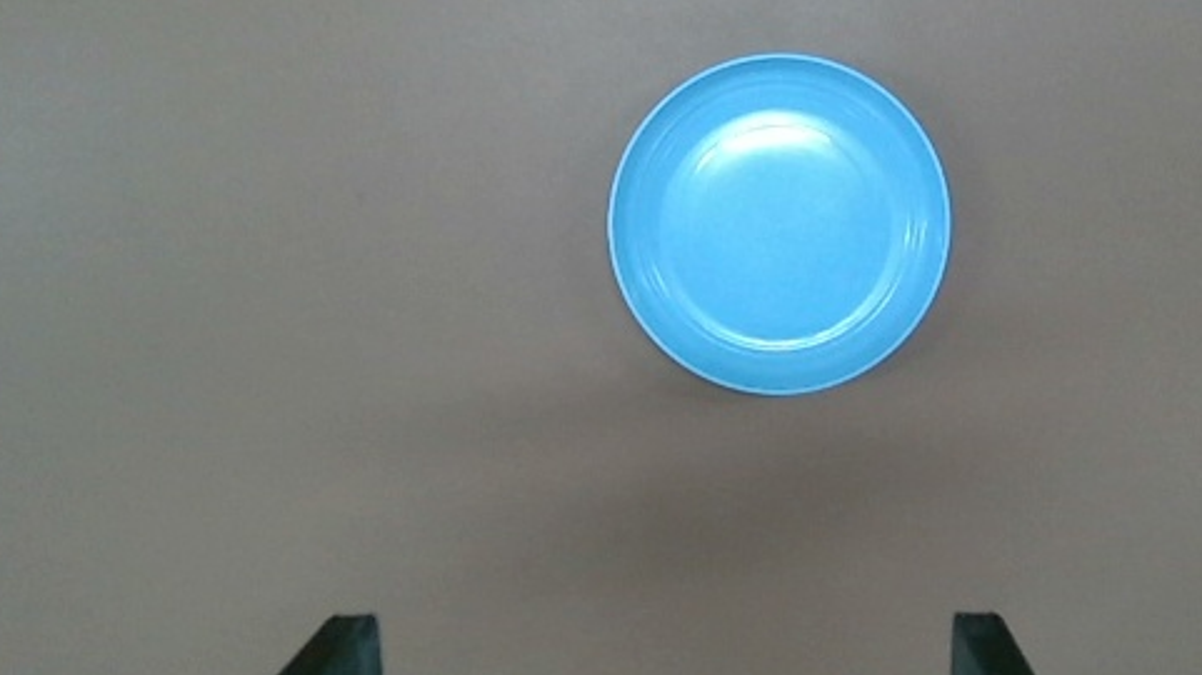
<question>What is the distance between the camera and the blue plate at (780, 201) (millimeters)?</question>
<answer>575 mm.</answer>
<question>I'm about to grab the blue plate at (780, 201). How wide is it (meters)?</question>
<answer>0.197 m wide.</answer>
